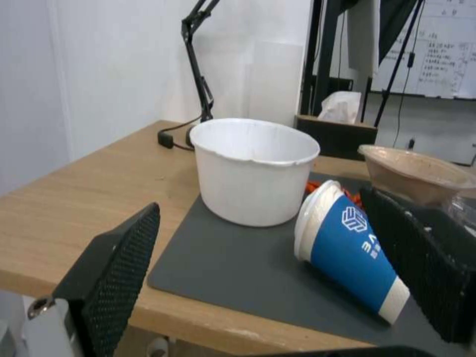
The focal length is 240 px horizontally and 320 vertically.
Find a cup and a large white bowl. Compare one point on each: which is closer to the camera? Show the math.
Cup: at (336, 239), depth ≈ 26.0 cm
Large white bowl: at (255, 162), depth ≈ 33.0 cm
Compare the depths: 26.0 < 33.0
Closer: cup
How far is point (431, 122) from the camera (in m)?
2.530
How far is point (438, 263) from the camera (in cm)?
7.4
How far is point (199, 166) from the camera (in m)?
0.391
